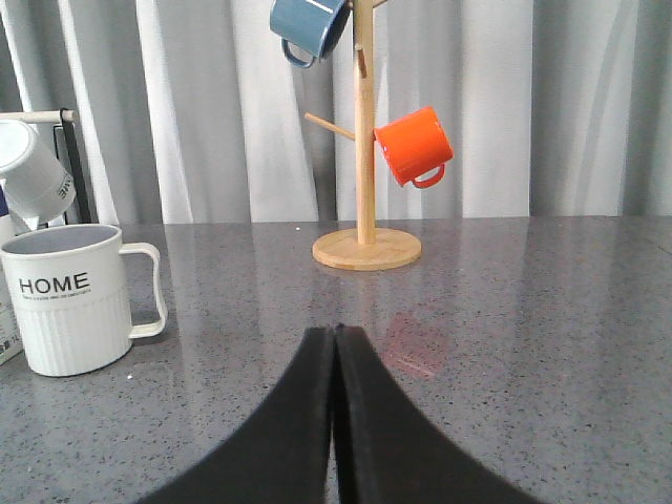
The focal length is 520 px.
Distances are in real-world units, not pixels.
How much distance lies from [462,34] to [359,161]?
24.7cm

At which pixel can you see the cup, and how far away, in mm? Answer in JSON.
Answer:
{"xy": [70, 298], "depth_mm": 365}

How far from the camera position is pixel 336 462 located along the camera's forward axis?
87mm

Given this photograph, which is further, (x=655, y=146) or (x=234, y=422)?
(x=655, y=146)

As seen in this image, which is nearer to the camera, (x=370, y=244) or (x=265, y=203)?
(x=370, y=244)

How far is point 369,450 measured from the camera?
6.7cm

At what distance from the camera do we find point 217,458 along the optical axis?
0.067 meters

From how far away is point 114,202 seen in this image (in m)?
0.788

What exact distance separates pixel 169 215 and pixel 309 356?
2.413ft

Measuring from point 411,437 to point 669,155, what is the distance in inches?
31.55

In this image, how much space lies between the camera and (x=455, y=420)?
12.49 inches

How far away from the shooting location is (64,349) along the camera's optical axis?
1.220 feet

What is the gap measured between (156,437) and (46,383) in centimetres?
11.8

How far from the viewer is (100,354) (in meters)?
0.387

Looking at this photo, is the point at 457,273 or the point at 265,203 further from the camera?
the point at 265,203

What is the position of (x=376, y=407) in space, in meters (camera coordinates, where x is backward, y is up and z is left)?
(-0.078, -0.025, -0.007)

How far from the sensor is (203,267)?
23.60 inches

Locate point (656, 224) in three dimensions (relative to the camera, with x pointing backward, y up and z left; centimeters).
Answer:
(-69.0, 2.1, -42.9)

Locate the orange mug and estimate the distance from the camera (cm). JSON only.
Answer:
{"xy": [415, 145], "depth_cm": 55.2}
